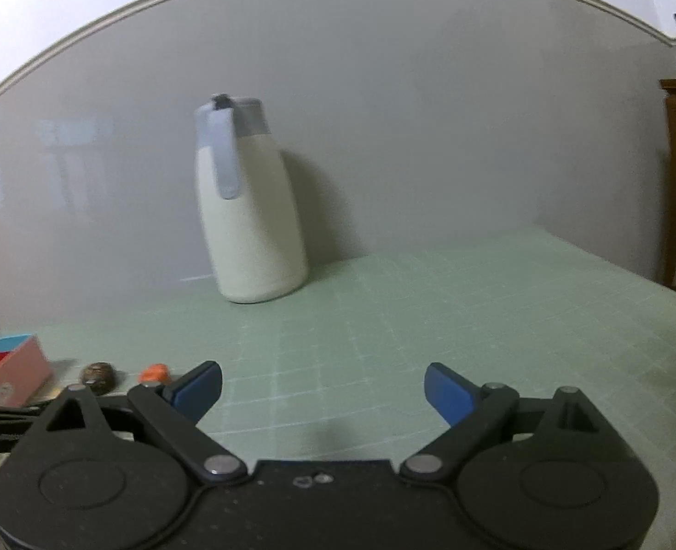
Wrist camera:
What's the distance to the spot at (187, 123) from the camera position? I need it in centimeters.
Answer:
47.8cm
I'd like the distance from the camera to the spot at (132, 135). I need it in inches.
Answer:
18.5in
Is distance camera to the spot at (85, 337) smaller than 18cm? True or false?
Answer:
False
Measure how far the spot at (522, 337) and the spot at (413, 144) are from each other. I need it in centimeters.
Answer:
37.2cm
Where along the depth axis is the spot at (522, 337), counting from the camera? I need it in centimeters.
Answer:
26.6cm
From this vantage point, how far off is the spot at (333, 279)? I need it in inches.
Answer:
18.8in
